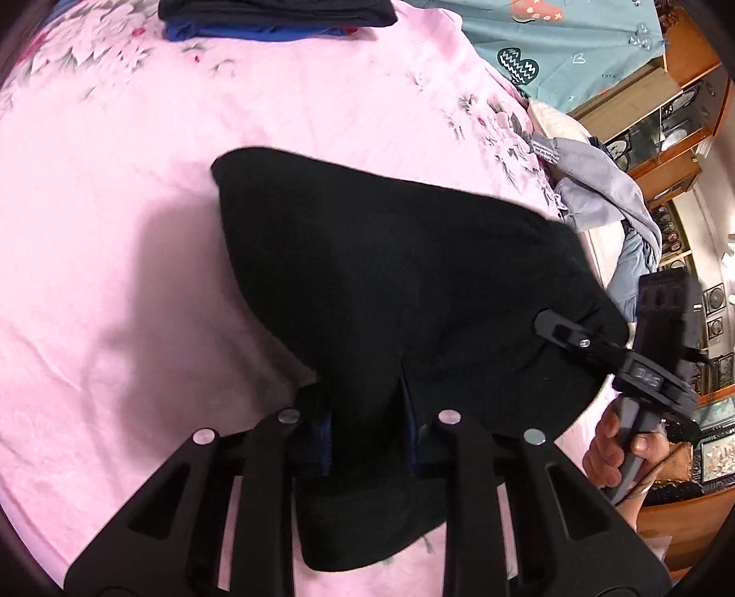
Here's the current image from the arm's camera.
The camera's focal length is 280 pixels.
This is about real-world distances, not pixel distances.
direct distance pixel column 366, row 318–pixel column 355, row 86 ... 233 millimetres
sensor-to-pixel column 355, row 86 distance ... 222 millimetres
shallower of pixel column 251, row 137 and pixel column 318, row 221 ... pixel column 318, row 221
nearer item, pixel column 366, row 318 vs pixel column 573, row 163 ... pixel column 366, row 318
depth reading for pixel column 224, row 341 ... 127 millimetres
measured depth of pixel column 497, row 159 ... 340 millimetres
